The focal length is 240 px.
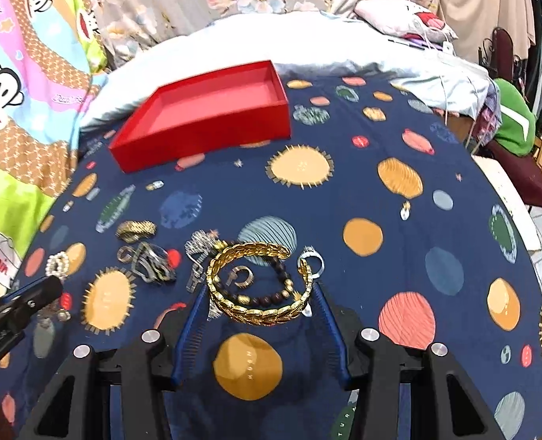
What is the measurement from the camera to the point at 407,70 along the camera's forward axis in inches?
16.80

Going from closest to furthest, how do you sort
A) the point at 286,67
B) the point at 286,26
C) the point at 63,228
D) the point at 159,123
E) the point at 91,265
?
the point at 91,265
the point at 63,228
the point at 159,123
the point at 286,67
the point at 286,26

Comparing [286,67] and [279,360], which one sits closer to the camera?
[279,360]

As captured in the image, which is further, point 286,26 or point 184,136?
point 286,26

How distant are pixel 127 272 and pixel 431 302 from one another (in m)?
0.26

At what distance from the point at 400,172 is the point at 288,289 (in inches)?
6.91

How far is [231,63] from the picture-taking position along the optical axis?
0.47m

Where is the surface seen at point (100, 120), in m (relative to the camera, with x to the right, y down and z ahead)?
(-0.407, -0.245, 0.450)

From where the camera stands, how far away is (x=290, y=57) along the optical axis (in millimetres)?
450

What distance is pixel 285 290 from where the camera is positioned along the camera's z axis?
0.561 ft

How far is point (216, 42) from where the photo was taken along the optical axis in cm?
71.2

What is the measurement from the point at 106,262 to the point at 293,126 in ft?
0.92

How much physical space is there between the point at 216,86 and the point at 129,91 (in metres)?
0.25

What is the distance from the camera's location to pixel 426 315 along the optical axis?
143 millimetres

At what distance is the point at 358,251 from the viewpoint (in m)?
0.19

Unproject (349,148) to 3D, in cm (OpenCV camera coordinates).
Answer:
(9.2, -8.4, 26.8)

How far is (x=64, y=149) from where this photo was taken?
387mm

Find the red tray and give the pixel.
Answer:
(203, 112)
